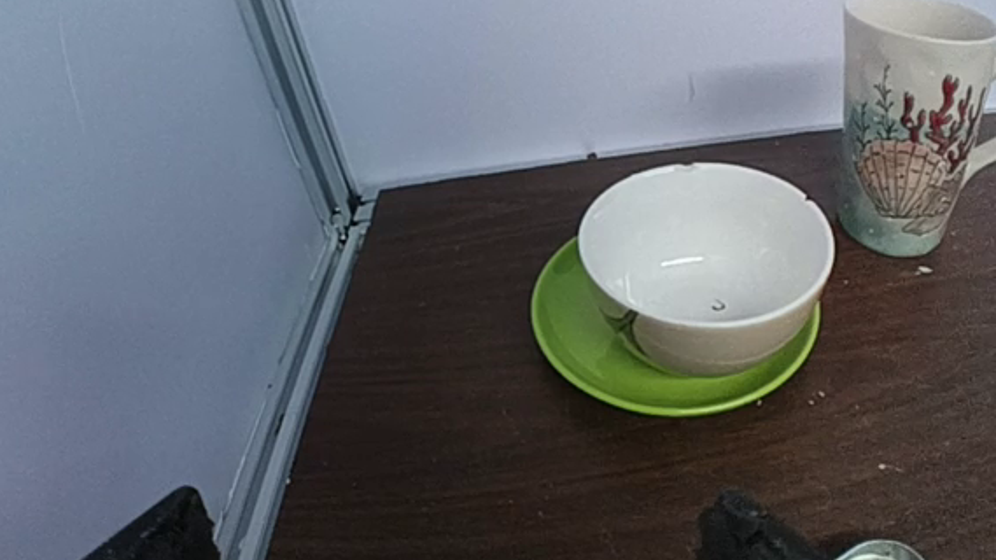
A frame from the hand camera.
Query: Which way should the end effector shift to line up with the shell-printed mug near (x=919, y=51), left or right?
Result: I'd say right.
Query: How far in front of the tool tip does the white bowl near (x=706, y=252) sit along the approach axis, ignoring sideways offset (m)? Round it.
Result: The white bowl near (x=706, y=252): 0.20 meters.
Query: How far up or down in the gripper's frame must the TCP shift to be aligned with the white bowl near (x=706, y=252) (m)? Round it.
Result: The gripper should go 0.05 meters down.
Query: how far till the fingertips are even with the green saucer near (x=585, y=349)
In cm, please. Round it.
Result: Estimated 17 centimeters.
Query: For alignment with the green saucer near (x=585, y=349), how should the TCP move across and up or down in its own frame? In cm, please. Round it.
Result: You'd move 6 centimeters right and 9 centimeters down.
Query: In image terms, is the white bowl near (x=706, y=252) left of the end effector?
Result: no
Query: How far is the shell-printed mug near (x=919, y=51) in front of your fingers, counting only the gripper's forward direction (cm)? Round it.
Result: 17 centimeters from the fingertips.
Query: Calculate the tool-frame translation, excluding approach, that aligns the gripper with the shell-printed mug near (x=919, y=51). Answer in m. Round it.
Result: It's 0.22 meters right and 0.08 meters up.
